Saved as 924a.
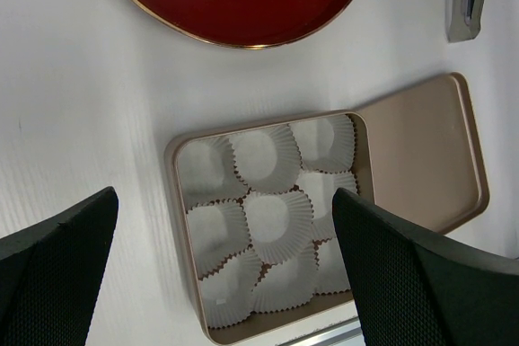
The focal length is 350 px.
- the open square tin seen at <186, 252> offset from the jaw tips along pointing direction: 1.8 inches
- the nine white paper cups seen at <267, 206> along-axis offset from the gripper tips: 4.2 inches
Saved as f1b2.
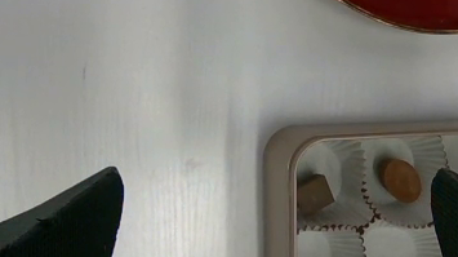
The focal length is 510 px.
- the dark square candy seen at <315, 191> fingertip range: 7.1 inches
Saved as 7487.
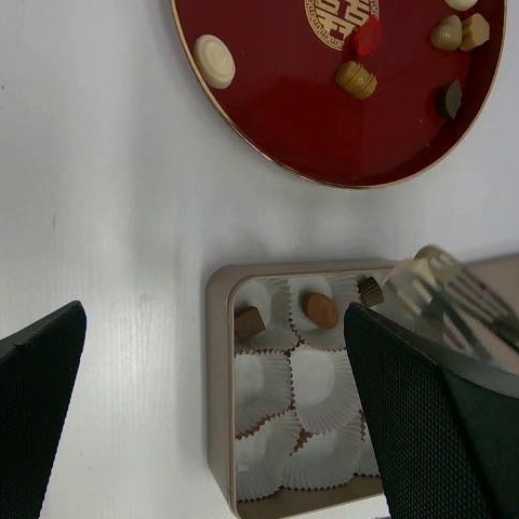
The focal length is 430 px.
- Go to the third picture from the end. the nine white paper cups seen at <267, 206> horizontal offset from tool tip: right 1.5 inches
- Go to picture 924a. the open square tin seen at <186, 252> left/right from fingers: left 1.4 inches
